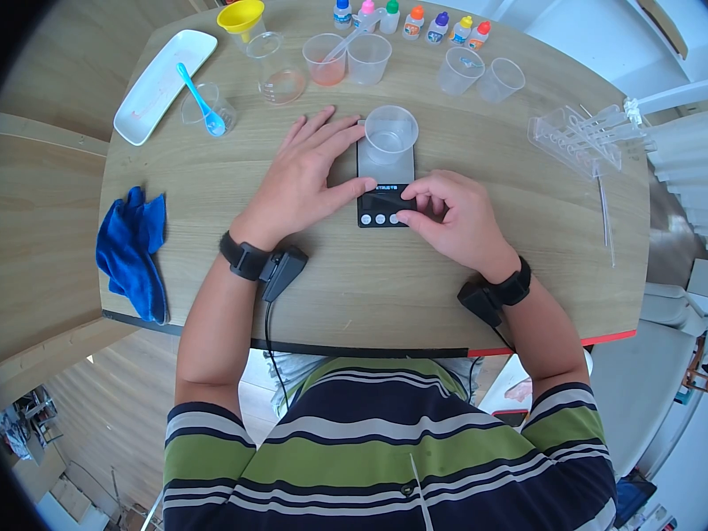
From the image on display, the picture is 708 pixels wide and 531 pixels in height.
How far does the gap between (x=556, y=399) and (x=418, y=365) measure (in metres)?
0.229

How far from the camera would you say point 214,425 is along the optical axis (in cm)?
23.2

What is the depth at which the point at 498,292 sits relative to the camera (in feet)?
0.987

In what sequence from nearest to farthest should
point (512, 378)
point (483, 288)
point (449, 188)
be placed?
1. point (449, 188)
2. point (483, 288)
3. point (512, 378)

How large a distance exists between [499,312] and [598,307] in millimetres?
248

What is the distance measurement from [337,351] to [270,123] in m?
0.322

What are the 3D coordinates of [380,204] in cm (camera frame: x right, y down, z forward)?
(3.1, -7.2, 31.7)

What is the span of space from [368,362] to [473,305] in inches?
7.31

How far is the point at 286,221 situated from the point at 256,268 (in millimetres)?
63

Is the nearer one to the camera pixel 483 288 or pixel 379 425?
pixel 379 425

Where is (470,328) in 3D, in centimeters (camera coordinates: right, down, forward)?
(16.3, 8.9, 35.2)

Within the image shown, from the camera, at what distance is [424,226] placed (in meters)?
0.293

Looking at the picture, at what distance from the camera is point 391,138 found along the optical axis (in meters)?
0.301

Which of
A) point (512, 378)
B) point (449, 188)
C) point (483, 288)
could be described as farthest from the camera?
point (512, 378)

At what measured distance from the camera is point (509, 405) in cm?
66.9

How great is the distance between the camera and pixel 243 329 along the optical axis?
314mm

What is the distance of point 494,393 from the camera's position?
66.5cm

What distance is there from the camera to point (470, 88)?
310mm

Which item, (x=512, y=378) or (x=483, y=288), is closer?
(x=483, y=288)

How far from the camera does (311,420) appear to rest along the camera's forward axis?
279 millimetres

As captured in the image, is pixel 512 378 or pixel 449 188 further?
pixel 512 378

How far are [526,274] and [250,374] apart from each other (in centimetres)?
118.3

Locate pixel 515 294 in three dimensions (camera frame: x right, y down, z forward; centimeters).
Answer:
(19.3, 3.4, 28.5)
